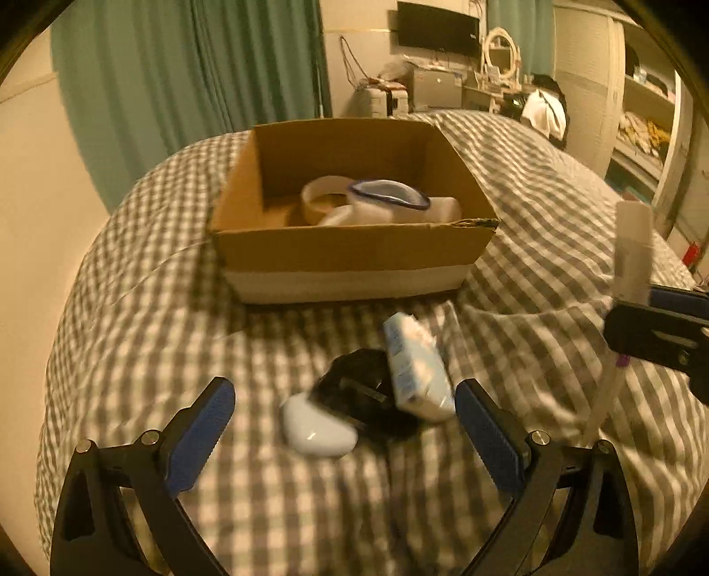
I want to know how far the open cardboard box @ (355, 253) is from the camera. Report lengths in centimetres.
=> Close to 19.2 cm.
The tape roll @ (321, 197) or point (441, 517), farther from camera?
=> I think the tape roll @ (321, 197).
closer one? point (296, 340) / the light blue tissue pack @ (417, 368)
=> It's the light blue tissue pack @ (417, 368).
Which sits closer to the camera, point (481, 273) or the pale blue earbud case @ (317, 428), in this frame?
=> The pale blue earbud case @ (317, 428) is nearer the lens.
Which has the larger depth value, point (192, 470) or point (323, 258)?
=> It's point (323, 258).
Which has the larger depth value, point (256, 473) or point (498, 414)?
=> Point (256, 473), by depth.
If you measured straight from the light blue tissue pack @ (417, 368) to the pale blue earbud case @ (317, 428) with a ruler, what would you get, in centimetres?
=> It comes to 7.6 cm.
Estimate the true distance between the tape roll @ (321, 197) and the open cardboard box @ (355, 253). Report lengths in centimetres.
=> roughly 18.5 cm
